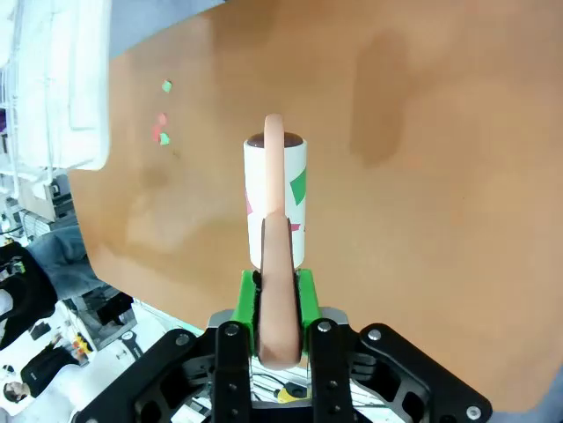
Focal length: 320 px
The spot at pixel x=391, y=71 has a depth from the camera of 30.1 cm.
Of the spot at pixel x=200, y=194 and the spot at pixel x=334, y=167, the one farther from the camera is the spot at pixel x=200, y=194.
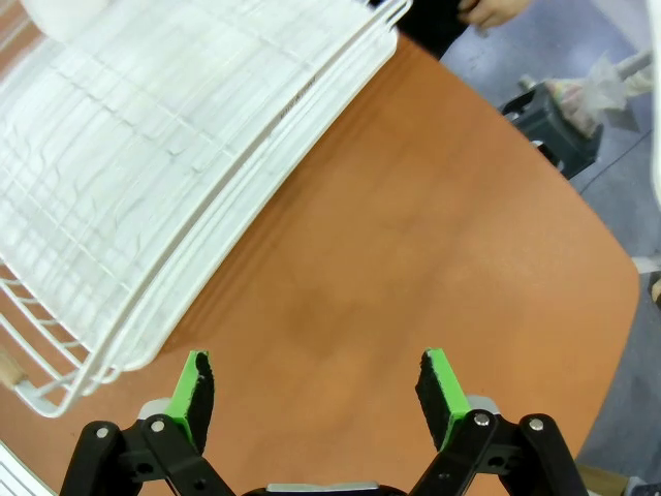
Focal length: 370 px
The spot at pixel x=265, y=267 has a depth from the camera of 29.9 cm.
